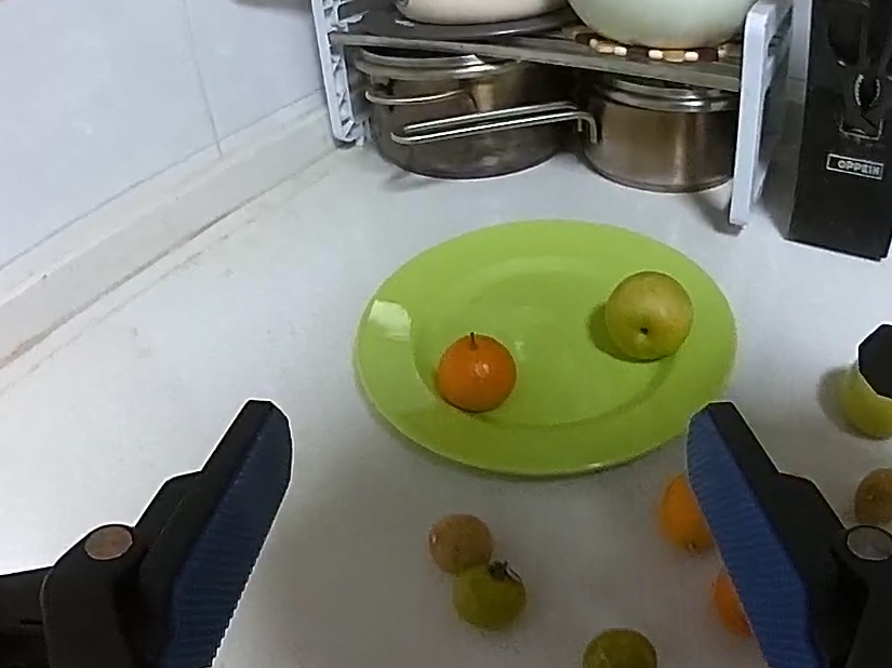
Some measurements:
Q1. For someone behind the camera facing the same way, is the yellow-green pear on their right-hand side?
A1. yes

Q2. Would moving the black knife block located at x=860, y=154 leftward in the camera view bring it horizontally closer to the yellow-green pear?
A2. yes

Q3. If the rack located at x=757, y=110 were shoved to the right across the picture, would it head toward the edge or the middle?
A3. the edge

